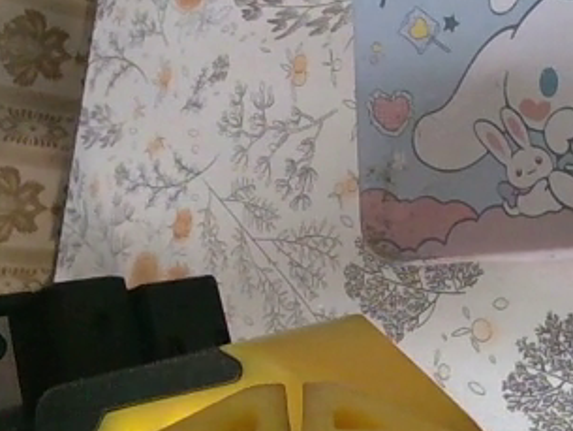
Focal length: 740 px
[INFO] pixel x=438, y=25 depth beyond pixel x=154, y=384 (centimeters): 10
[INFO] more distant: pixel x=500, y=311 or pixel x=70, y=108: pixel x=70, y=108
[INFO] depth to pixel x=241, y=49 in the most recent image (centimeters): 43
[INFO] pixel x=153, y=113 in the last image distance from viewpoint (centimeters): 51
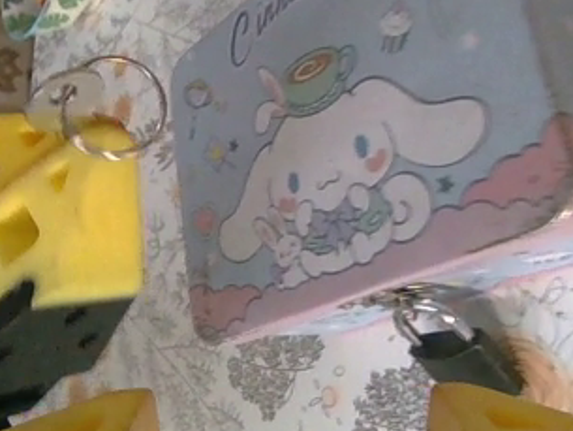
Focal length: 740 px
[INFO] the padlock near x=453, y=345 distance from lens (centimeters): 26
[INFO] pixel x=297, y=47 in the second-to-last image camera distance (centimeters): 39
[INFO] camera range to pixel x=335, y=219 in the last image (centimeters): 24
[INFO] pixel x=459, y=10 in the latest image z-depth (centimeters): 21
